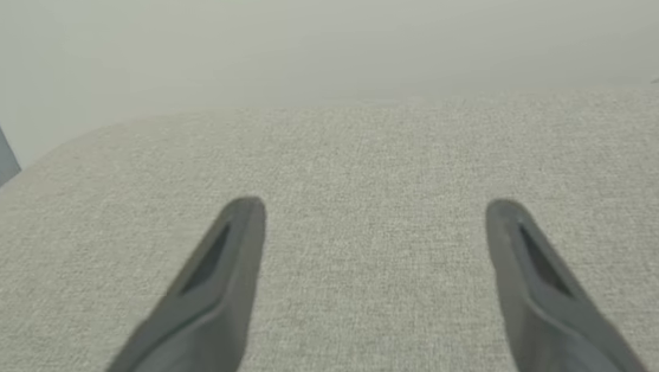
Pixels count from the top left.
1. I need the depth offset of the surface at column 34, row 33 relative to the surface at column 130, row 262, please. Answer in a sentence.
The offset in depth of the surface at column 34, row 33 relative to the surface at column 130, row 262 is 50.8 centimetres.
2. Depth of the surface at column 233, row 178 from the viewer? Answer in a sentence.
Measured from the camera, the surface at column 233, row 178 is 36.6 centimetres away.
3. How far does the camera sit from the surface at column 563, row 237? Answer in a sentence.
In this image, the depth of the surface at column 563, row 237 is roughly 26.1 centimetres.
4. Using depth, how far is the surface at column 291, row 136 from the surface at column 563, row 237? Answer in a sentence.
From the surface at column 291, row 136 to the surface at column 563, row 237 it is 20.9 centimetres.
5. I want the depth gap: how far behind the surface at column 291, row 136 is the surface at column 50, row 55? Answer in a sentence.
From the viewpoint, the surface at column 50, row 55 is farther than the surface at column 291, row 136 by approximately 42.3 centimetres.
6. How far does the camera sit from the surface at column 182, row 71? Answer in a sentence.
The distance between the lens and the surface at column 182, row 71 is 80.5 centimetres.
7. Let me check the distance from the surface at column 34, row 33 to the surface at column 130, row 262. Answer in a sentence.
The distance from the surface at column 34, row 33 to the surface at column 130, row 262 is 63.6 centimetres.
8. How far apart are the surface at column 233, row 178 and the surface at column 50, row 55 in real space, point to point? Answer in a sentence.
The actual distance between the surface at column 233, row 178 and the surface at column 50, row 55 is close to 59.4 centimetres.
